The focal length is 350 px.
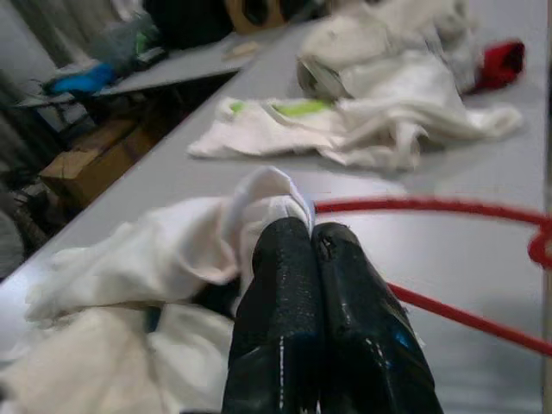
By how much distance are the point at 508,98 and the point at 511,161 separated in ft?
0.478

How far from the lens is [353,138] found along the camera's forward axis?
46.4 cm

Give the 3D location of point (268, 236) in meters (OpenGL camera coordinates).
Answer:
(-0.003, -0.006, -0.082)

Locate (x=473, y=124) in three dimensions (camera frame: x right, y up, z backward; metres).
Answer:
(0.232, 0.103, -0.420)

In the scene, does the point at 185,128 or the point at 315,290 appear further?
the point at 185,128

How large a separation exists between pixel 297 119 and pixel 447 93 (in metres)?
0.236

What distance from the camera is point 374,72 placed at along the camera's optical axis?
495 mm

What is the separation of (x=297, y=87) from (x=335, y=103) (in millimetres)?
159

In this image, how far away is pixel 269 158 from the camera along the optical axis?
0.562m

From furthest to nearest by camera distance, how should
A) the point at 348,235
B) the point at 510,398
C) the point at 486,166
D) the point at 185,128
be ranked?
the point at 185,128, the point at 486,166, the point at 510,398, the point at 348,235

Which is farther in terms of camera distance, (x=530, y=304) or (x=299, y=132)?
(x=299, y=132)

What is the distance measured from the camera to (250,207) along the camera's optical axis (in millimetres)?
115

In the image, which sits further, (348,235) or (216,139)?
(216,139)

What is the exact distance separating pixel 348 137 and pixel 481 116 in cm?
16.6

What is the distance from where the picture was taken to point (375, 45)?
0.527 metres

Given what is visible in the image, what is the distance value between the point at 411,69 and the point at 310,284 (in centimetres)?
45.4

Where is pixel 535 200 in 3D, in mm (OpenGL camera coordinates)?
(251, 9, -345)

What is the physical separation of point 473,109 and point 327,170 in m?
0.221

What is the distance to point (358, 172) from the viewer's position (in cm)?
46.1

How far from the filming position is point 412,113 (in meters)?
0.417

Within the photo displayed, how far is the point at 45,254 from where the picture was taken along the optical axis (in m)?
0.580

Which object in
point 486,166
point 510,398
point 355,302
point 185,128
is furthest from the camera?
point 185,128

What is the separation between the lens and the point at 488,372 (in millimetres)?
248
